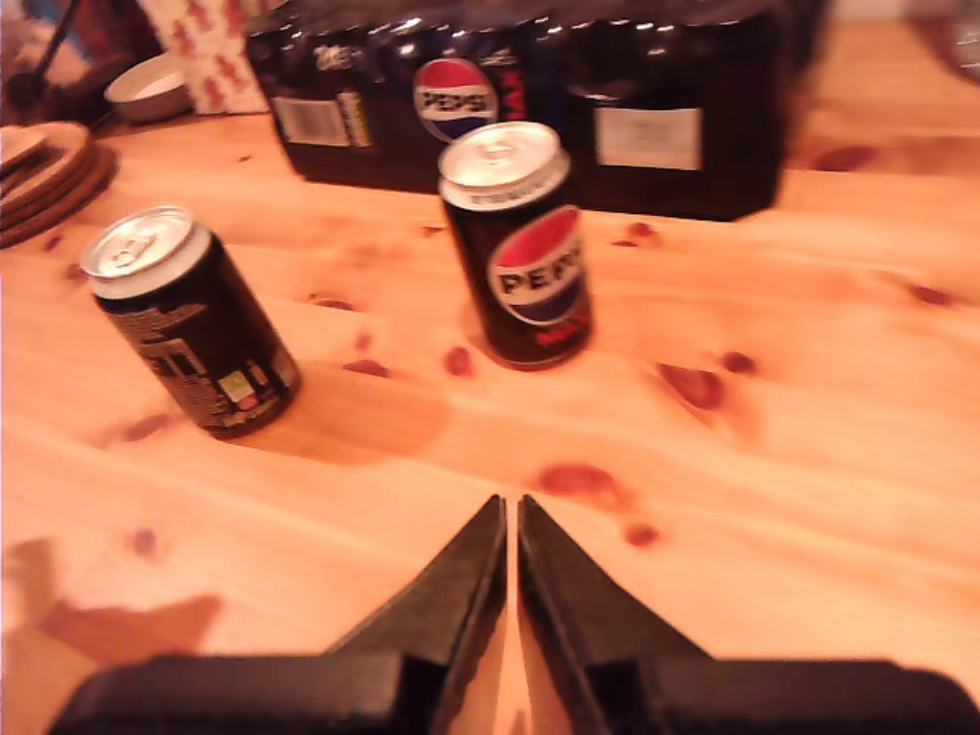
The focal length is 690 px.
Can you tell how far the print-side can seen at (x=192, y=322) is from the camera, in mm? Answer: 331 mm.
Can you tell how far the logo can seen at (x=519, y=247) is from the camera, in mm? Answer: 316 mm.
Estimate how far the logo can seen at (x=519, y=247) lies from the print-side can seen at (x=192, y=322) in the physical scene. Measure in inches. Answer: 6.3 in.
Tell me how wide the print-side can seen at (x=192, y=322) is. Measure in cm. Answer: 6.3 cm.
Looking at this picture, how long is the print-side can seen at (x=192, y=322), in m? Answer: 0.126 m.
